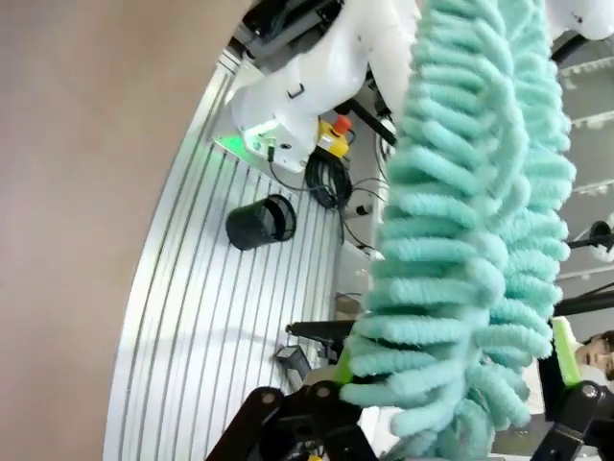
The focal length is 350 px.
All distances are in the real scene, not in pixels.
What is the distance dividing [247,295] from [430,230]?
476 mm

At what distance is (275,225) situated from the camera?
1.768ft

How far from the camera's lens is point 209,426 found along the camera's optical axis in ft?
1.439

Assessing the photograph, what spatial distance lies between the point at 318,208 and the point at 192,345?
0.416m

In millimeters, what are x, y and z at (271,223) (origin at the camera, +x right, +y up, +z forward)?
(-65, 39, 531)

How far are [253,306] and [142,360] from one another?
220 millimetres

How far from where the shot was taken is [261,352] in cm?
55.3

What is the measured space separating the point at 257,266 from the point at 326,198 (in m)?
0.243

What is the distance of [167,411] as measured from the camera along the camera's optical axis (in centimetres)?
38.7

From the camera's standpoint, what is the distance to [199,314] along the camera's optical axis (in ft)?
1.553

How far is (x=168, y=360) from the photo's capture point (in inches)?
16.16

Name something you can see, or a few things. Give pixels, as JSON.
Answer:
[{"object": "strands", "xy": [460, 241]}]

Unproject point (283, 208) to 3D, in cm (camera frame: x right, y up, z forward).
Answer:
(-4.8, 6.2, 53.7)

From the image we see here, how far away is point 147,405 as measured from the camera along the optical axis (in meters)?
0.364

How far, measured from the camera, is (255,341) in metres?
0.551
